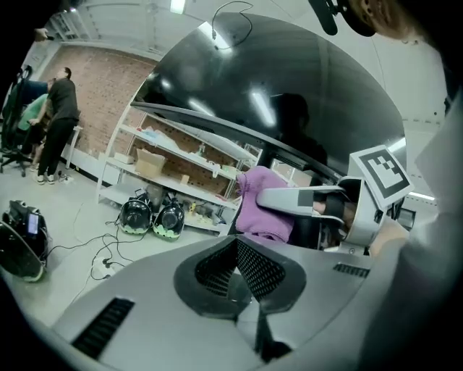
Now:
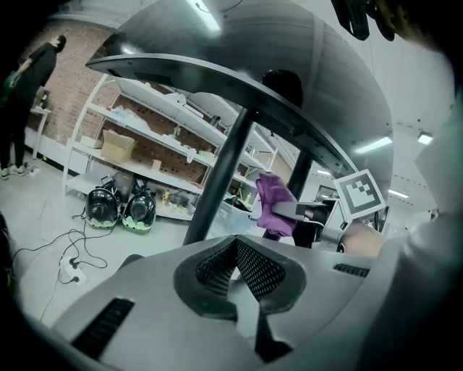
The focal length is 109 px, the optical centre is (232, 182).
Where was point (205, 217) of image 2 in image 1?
moved
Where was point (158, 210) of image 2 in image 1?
[186, 220]
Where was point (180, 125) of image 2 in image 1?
[204, 143]
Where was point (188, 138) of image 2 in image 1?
[212, 153]
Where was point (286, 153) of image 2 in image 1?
hidden
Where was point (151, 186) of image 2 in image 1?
[179, 198]
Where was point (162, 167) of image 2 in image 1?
[189, 181]
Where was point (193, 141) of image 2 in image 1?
[216, 156]
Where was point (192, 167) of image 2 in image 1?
[216, 181]
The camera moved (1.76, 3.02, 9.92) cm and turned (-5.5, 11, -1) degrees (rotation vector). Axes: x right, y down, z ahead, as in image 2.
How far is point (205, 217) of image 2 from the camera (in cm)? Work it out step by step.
In image 1: it moved, so can't triangulate
Estimated depth ~ 22.8 cm
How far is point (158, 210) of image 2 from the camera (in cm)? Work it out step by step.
In image 1: (186, 220)
Lens distortion: too large to triangulate
Estimated depth ~ 122.2 cm
